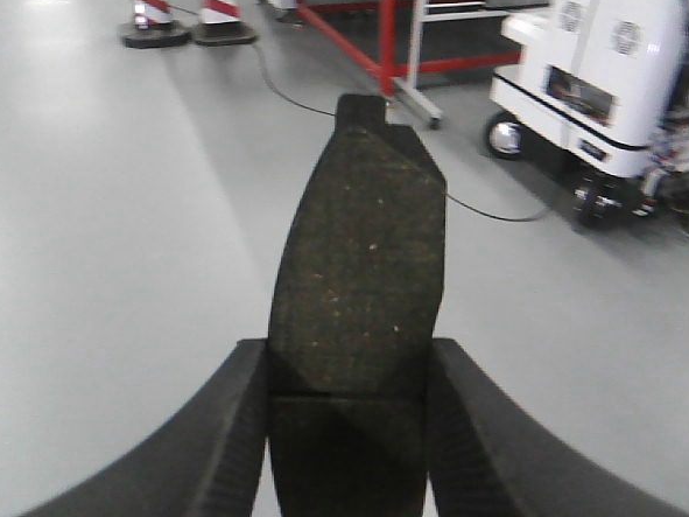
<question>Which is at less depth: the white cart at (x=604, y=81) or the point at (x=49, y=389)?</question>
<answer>The point at (x=49, y=389) is nearer the lens.</answer>
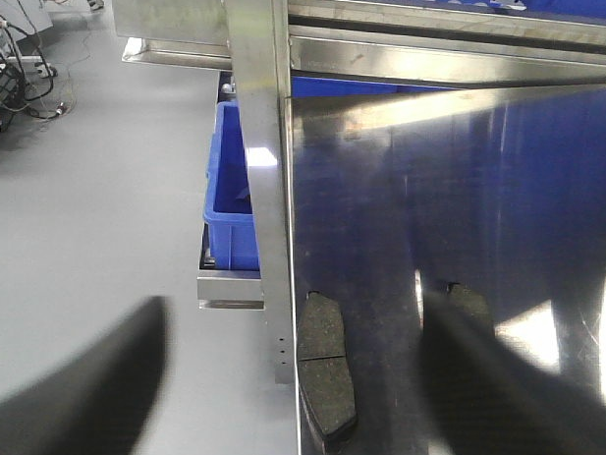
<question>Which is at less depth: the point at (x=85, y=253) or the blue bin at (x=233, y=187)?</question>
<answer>The blue bin at (x=233, y=187) is nearer the lens.</answer>
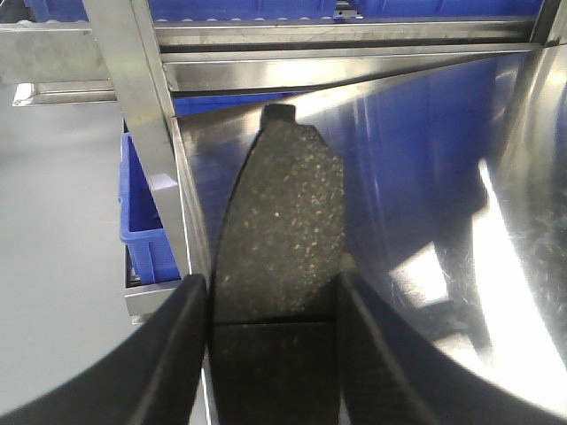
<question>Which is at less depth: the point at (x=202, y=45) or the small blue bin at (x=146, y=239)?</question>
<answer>The point at (x=202, y=45) is nearer the lens.</answer>
